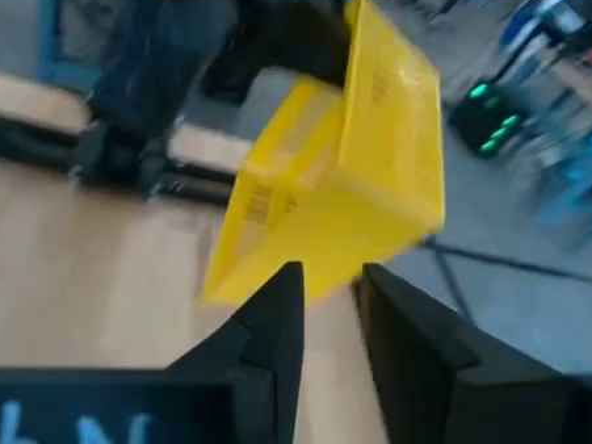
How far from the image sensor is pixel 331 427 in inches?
19.30

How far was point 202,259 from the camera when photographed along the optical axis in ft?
1.870

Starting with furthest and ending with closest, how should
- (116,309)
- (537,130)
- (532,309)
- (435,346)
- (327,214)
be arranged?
(537,130), (532,309), (116,309), (327,214), (435,346)

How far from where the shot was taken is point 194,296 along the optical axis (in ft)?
1.728

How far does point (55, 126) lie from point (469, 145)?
3.505m

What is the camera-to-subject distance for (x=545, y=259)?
2.845 meters

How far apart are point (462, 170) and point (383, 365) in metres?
3.422

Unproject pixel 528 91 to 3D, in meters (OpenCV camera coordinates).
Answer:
(1.978, -1.114, 3.623)

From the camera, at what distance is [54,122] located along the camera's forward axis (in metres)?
0.611

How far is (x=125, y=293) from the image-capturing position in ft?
1.601

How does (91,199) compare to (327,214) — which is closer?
(327,214)

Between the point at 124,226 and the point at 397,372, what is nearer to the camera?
the point at 397,372

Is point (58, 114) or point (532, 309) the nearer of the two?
point (58, 114)

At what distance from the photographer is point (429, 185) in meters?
0.168

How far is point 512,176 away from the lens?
358.9 centimetres

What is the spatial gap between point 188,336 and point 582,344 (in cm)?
260.2

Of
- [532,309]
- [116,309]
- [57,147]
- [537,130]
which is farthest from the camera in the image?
[537,130]

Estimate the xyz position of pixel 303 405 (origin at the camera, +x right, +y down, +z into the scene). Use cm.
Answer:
(0.9, 21.3, 49.3)

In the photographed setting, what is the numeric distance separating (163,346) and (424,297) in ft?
1.430

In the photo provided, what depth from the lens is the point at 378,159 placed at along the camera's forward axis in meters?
0.156

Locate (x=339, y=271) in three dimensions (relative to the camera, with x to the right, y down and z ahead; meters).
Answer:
(0.020, 0.023, 0.198)

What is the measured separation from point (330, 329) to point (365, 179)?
0.469 metres

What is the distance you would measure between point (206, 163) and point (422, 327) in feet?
2.134
